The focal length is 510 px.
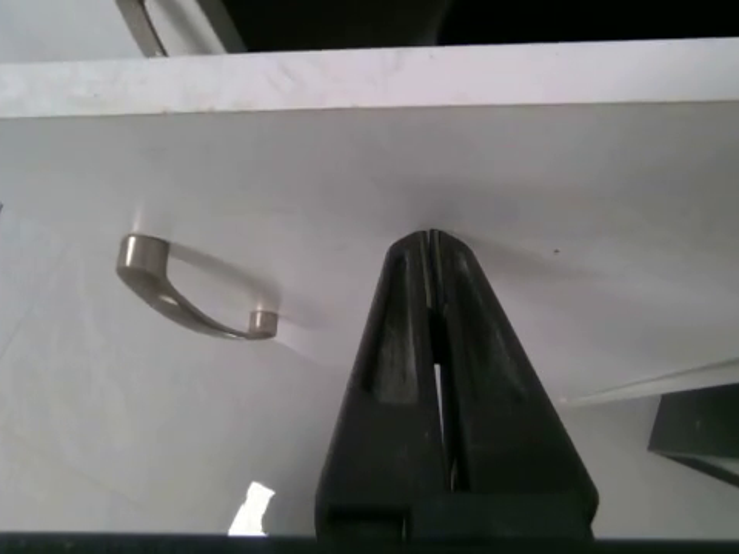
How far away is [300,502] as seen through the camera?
89.7 centimetres

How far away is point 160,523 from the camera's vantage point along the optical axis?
2.963ft

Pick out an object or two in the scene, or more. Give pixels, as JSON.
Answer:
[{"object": "metal handle", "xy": [143, 266]}]

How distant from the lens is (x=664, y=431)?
0.789m

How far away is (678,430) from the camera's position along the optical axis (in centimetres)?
74.3
